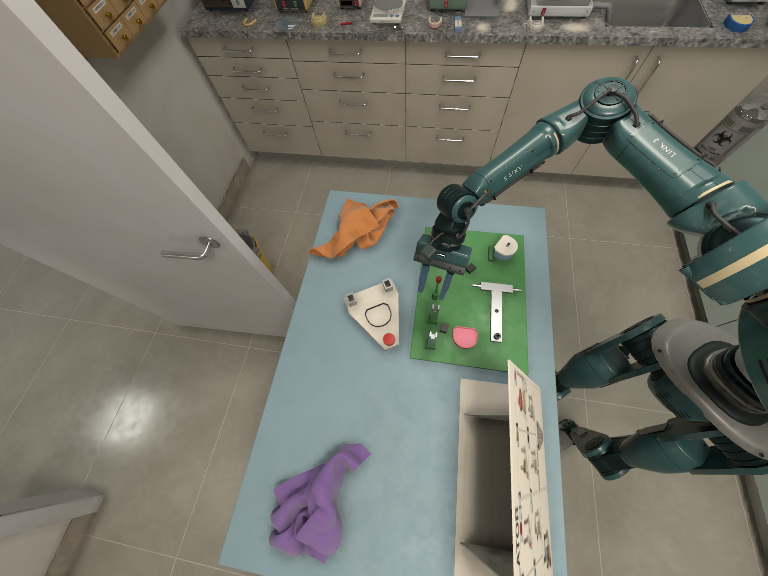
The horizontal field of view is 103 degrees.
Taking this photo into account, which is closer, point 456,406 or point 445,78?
point 456,406

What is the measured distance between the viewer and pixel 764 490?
47.79 inches

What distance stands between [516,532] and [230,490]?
4.938 feet

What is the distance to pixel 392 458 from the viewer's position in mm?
719

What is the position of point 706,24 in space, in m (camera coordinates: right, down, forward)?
(1.375, -1.123, 1.306)

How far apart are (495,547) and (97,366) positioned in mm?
2194

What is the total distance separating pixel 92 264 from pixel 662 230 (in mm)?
2874

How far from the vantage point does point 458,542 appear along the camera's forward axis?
64.4cm

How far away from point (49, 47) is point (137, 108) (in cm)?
136.8

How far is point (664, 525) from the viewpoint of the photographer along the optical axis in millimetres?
1303

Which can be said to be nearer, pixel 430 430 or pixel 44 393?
pixel 430 430

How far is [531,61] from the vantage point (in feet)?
4.730

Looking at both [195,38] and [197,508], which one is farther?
[195,38]

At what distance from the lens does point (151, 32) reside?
1.453 meters

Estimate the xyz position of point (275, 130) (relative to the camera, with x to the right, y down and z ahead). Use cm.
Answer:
(-72.5, -105.2, 204.8)

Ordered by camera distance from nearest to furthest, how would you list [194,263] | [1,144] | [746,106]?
1. [1,144]
2. [194,263]
3. [746,106]

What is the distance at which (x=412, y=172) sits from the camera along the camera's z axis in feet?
7.270

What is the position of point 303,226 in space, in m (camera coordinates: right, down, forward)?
(-0.546, -0.417, 2.080)

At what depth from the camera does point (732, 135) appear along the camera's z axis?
5.656 feet

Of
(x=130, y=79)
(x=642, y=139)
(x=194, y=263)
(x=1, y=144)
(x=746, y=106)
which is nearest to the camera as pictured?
(x=642, y=139)

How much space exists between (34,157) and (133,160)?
8.55 inches

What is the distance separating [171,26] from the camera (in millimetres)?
1551

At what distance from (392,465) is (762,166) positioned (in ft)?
6.671
